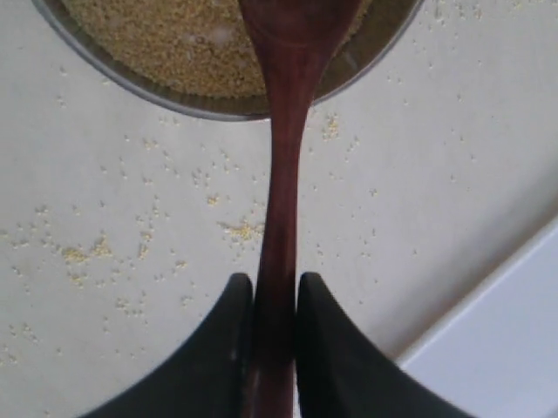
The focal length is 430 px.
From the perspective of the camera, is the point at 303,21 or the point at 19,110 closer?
the point at 303,21

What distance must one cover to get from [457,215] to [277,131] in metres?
0.186

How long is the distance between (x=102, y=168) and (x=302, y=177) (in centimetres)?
9.8

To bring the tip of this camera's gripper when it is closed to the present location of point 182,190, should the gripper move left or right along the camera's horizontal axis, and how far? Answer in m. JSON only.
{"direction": "left", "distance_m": 0.047}

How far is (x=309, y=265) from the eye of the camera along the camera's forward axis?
24.6cm

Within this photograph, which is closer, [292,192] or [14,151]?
[292,192]

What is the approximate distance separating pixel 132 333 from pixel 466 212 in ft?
0.671

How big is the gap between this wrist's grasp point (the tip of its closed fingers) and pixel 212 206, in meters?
0.107

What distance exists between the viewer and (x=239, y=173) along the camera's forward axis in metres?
0.218

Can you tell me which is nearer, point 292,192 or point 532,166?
point 292,192

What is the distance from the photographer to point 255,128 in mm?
213

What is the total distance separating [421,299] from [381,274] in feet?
0.121

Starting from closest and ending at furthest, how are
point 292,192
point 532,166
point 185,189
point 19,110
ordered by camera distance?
point 292,192, point 19,110, point 185,189, point 532,166

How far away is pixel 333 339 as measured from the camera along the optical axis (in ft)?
0.275

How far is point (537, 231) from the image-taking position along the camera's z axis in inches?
11.10

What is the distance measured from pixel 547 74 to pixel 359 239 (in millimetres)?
143

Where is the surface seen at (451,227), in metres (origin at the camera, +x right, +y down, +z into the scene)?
(0.106, 0.023, 0.265)

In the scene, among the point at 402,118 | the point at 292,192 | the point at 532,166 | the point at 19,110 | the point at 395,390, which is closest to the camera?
the point at 395,390

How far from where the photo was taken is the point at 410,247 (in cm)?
26.1

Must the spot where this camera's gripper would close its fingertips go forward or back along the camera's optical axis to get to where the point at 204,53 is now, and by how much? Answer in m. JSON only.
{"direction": "forward", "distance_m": 0.030}

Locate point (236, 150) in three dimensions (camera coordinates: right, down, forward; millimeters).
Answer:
(-21, -20, 214)

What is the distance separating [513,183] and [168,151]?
207 millimetres

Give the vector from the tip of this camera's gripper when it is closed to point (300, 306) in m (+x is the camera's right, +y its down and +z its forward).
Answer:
(0.006, -0.004, -0.018)

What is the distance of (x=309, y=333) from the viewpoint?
0.303ft

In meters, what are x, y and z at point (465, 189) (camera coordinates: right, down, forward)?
(0.112, 0.000, 0.258)

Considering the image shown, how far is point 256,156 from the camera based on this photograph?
218 millimetres

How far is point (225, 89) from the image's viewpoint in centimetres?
15.5
